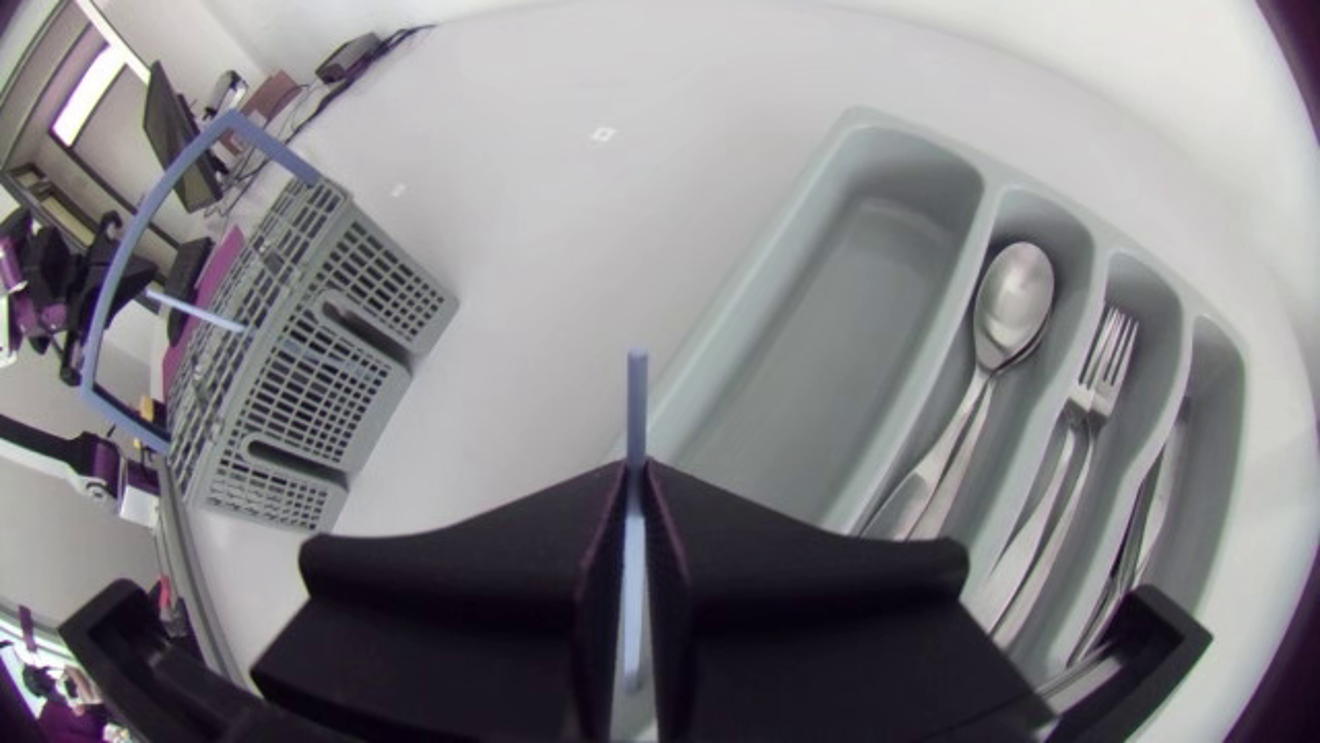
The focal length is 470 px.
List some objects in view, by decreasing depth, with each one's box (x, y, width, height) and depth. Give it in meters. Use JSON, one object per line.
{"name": "gray cutlery tray", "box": [648, 109, 596, 572], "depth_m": 0.216}
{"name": "metal spoon", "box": [862, 241, 192, 298], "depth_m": 0.173}
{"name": "metal spoon", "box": [908, 332, 136, 207], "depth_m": 0.166}

